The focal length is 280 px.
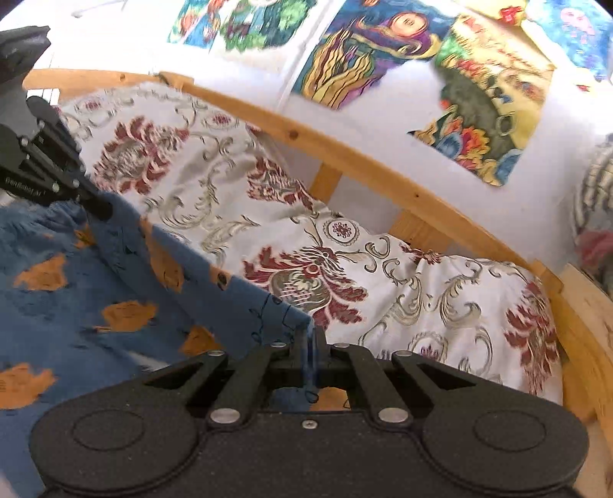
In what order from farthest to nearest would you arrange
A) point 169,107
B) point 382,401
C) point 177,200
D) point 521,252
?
point 521,252
point 169,107
point 177,200
point 382,401

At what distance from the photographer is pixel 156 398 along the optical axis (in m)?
0.057

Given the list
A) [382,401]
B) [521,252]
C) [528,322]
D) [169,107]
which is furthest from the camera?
[521,252]

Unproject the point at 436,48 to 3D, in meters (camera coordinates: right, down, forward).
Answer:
(0.281, -0.478, 0.456)

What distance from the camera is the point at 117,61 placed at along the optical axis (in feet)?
2.508

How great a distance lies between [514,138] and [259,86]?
2.060 ft

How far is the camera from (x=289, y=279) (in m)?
0.362

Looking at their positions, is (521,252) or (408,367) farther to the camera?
(521,252)

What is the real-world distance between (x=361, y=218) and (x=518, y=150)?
40.1cm

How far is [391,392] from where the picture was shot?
0.065m

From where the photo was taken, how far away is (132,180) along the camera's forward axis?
1.297 ft

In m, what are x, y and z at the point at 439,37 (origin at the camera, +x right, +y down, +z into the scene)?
(0.289, -0.509, 0.442)

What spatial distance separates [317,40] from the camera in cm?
53.9

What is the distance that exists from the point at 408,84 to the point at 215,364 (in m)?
0.654

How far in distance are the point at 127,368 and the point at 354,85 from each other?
0.662m

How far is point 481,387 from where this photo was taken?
6.0cm

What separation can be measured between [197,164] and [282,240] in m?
0.212

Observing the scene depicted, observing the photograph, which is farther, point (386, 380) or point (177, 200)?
point (177, 200)

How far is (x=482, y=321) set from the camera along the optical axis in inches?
12.58

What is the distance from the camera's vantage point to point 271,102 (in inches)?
24.87

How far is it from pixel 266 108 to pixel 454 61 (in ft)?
1.548

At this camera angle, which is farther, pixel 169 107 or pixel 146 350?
pixel 169 107

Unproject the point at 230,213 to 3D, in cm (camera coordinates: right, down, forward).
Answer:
(-13.1, -8.1, 45.0)
